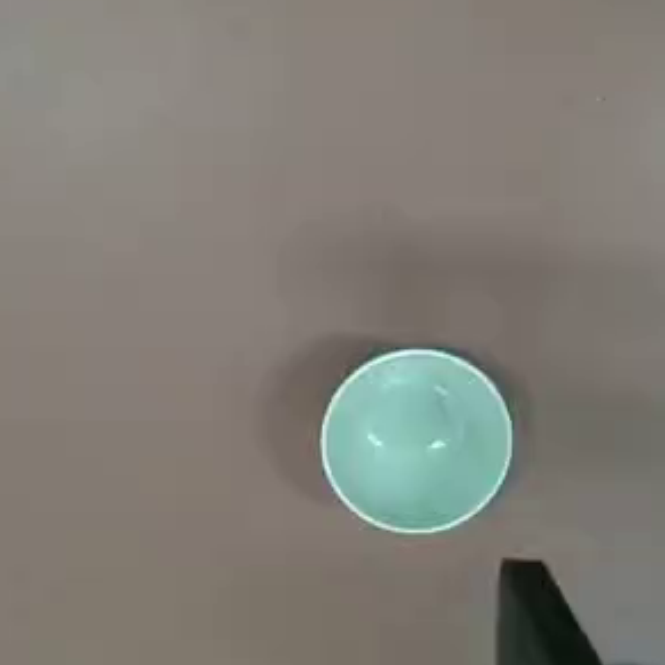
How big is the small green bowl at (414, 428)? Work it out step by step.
Real size ~ 12.1 cm
Opposite edges: (321, 442), (510, 442)
Size in pixels = 510 - 321 = 189 px
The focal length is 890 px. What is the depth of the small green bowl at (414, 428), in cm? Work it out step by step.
Depth = focal length * real size / size in pixels = 890 * 12.1 / 189 = 57.0 cm
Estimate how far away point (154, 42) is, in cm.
58.2
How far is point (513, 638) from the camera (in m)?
0.130
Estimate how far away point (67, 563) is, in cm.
63.0
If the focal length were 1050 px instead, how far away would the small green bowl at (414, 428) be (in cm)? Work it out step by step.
Depth = focal length * real size / size in pixels = 1050 * 12.1 / 189 = 67.2 cm
